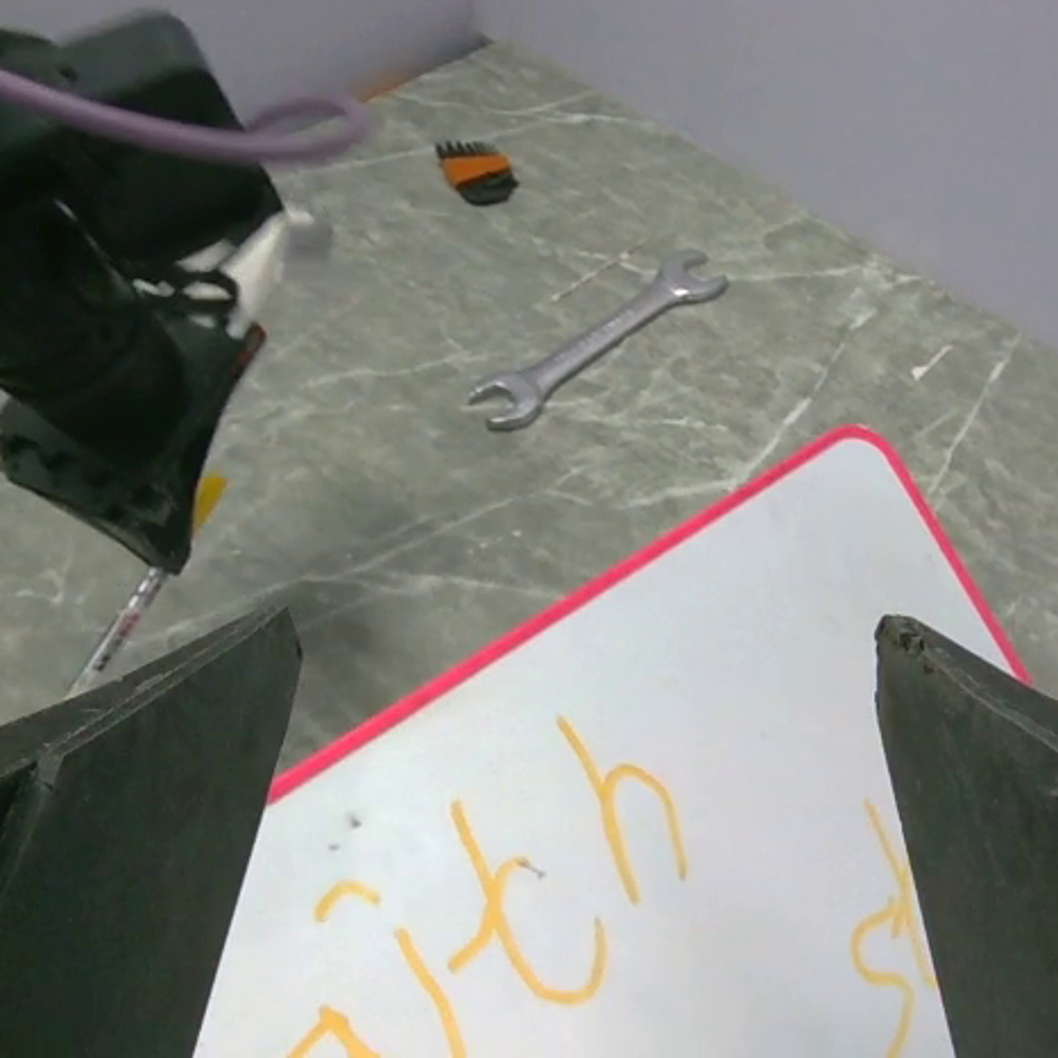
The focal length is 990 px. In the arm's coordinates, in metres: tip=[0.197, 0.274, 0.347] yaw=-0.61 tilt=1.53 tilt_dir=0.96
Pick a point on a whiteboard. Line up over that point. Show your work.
Whiteboard: at (581, 866)
Where the gripper would land: (562, 969)
Offset right in the image ≈ 0.005 m
Offset up in the image ≈ 0.031 m
Image right, in the arm's axes = (cos(yaw), sin(yaw)) = (cos(-0.61), sin(-0.61)) = (0.820, -0.573)
Image up, in the arm's axes = (-sin(yaw), cos(yaw)) = (0.573, 0.820)
Move = offset right · image right + offset up · image up = 0.005 · (0.820, -0.573) + 0.031 · (0.573, 0.820) = (0.022, 0.023) m
Goal = tip + move = (0.197, 0.274) + (0.022, 0.023) = (0.219, 0.297) m
Length of the move = √(0.022² + 0.023²) = 0.032 m
Already lined up (within 0.02 m)? 0.032 ≥ 0.02, so no
